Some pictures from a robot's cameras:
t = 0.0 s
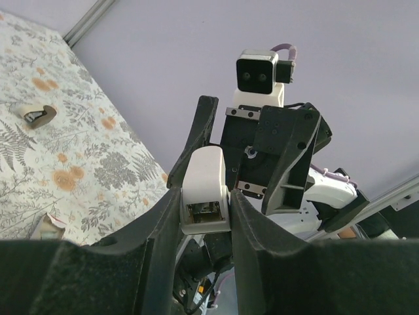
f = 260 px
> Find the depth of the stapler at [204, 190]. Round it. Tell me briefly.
It's about 14 centimetres away.
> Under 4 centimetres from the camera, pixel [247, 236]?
no
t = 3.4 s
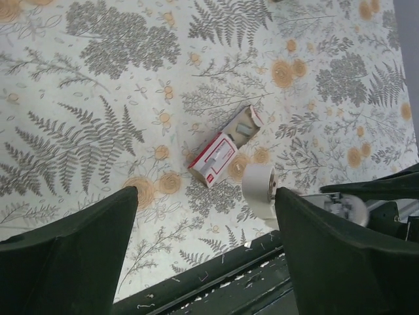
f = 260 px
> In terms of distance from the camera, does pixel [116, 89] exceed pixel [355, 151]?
no
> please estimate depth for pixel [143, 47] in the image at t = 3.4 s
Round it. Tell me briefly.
Depth: 31 centimetres.
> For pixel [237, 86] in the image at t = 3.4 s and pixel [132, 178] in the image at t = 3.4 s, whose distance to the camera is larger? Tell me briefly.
Looks like pixel [237, 86] in the image at t = 3.4 s.
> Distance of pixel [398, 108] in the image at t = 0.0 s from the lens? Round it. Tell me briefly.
It's roughly 73 centimetres from the lens.
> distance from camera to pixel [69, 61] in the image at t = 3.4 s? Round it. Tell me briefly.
It's about 27 centimetres away.
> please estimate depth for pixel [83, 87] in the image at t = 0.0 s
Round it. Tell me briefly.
Somewhere near 73 centimetres.
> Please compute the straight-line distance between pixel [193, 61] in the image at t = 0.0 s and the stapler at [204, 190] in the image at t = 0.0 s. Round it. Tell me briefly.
I'd say 76 centimetres.
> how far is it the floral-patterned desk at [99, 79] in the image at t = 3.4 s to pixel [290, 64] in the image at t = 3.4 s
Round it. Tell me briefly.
Estimated: 30 centimetres.
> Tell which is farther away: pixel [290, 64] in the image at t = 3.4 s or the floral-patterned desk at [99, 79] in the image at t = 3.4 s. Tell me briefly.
The farther one is pixel [290, 64] in the image at t = 3.4 s.
